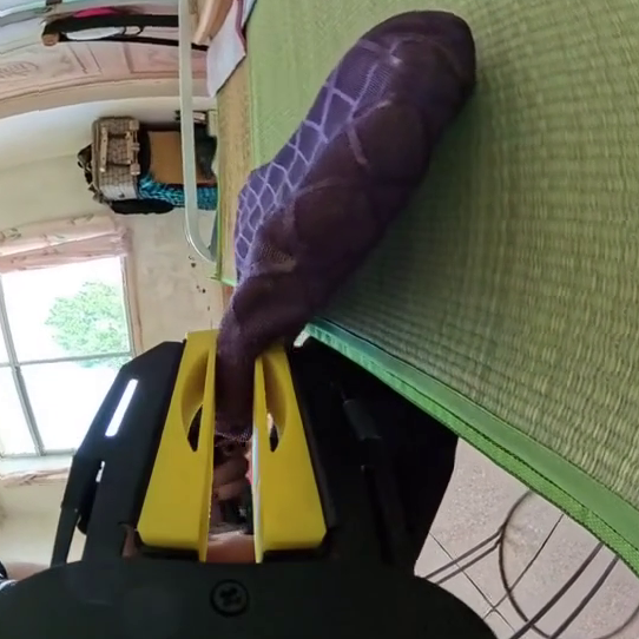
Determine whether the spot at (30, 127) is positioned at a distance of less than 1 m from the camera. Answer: nope
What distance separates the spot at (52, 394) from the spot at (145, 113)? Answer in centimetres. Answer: 351.2 cm
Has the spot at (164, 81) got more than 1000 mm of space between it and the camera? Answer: yep
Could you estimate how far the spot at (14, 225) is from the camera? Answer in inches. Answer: 95.4 in
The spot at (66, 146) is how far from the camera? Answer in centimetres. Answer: 233.7 cm
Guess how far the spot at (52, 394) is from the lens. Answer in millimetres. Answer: 3166 mm
